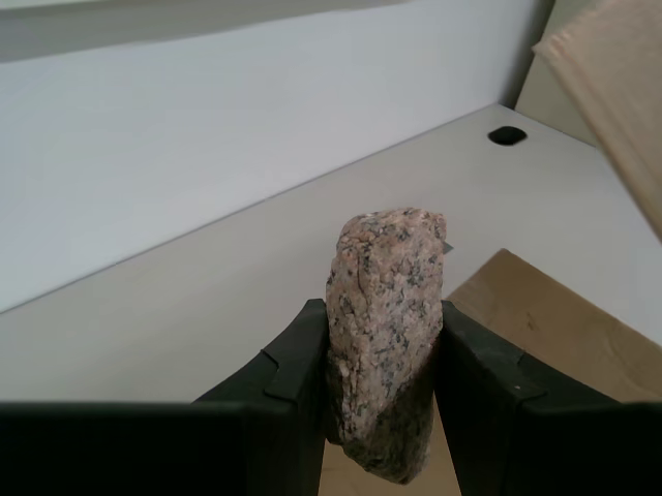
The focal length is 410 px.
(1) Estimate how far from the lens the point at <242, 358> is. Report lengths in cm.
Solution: 42.1 cm
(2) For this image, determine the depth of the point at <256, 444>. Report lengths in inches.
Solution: 1.6 in
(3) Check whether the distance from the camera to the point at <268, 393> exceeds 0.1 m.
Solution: No
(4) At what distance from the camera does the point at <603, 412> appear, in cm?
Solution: 4.3 cm
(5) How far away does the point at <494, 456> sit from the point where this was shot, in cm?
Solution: 6.6 cm
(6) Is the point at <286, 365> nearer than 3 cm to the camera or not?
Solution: No
